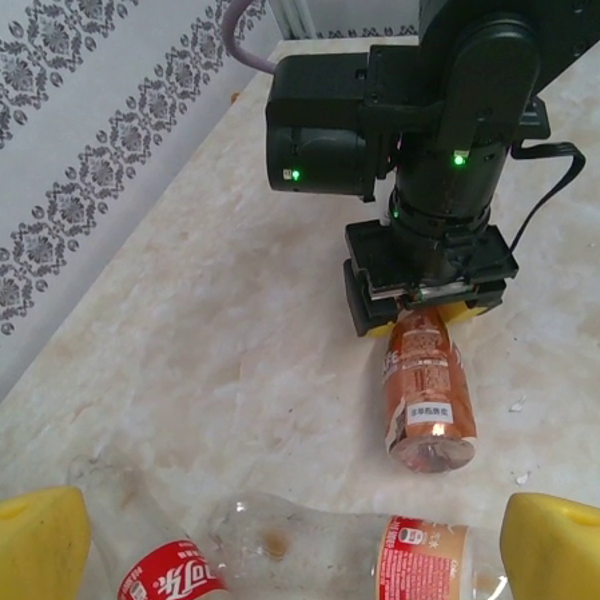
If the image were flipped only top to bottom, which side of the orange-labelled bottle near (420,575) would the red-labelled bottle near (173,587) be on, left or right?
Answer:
left
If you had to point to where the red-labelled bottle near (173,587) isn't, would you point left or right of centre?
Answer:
right
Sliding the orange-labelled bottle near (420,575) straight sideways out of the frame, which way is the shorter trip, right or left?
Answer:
right
